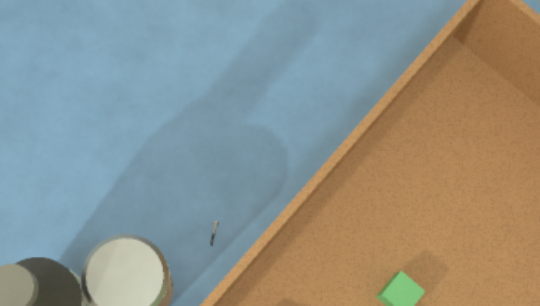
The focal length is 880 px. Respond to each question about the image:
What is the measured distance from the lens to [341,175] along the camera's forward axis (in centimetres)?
81.7

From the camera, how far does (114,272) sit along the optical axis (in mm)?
663

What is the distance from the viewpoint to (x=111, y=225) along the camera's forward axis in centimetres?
79.3

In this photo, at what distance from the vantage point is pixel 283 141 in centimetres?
82.4

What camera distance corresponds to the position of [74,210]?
793mm
